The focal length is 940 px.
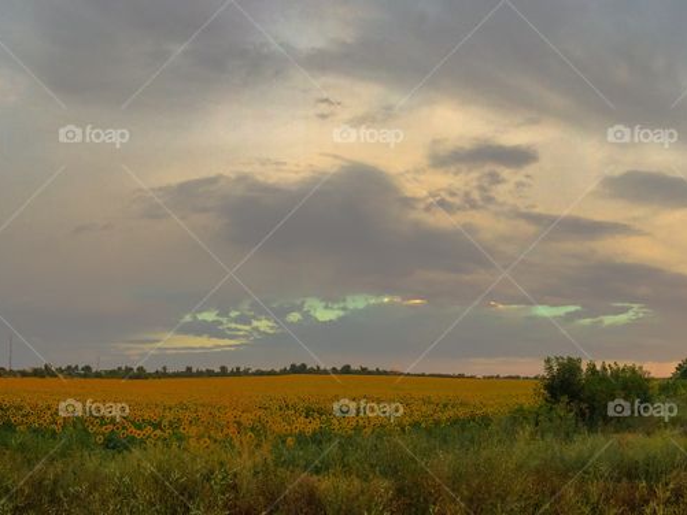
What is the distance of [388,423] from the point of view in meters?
20.6

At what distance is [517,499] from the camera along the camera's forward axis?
30.8ft

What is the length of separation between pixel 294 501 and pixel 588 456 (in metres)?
4.40

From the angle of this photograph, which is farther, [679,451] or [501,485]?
[679,451]

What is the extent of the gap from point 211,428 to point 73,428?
9.35 feet

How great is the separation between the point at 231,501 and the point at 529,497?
3005 mm

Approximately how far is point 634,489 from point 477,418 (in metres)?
14.3

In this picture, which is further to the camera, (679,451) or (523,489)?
(679,451)

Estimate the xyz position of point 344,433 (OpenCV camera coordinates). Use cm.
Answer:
(3, 356, 1906)

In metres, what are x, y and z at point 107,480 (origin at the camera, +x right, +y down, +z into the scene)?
(-2.54, 2.41, 10.17)

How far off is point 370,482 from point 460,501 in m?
1.11

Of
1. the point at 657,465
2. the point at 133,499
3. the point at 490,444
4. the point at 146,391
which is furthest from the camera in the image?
the point at 146,391

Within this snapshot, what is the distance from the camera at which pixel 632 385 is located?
86.3ft

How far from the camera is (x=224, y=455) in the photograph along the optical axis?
1087 cm

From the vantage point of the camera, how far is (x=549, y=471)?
1096cm

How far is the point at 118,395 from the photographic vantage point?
2375cm

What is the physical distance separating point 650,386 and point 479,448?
16.8m

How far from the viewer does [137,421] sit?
62.7 ft

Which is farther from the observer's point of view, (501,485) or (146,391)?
(146,391)

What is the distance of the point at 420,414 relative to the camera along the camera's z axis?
23.4 meters

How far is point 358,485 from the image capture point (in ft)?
31.3

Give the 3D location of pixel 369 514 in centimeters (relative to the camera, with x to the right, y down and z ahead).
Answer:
(25, 244, 895)

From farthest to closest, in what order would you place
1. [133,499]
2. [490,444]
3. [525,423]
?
[525,423], [490,444], [133,499]
